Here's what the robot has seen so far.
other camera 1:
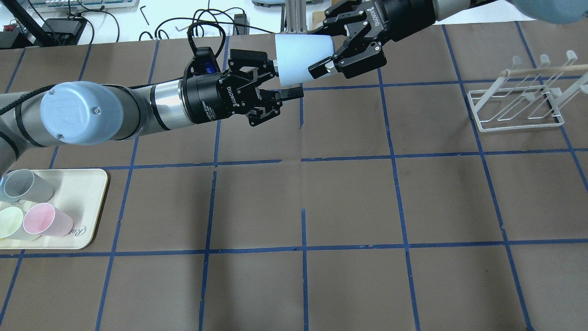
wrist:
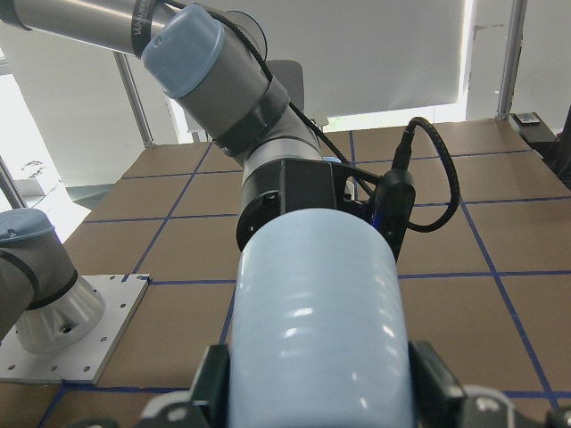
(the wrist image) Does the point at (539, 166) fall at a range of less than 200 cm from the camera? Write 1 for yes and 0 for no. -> 1
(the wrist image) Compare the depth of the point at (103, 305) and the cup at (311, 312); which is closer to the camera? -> the cup at (311, 312)
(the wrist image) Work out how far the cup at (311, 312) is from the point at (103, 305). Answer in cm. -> 75.1 cm
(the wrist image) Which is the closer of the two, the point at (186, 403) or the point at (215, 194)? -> the point at (186, 403)
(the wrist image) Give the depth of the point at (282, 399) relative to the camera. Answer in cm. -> 11.5 cm
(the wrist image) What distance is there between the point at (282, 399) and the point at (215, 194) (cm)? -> 104.0 cm
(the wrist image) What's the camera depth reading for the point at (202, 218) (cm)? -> 103.8 cm
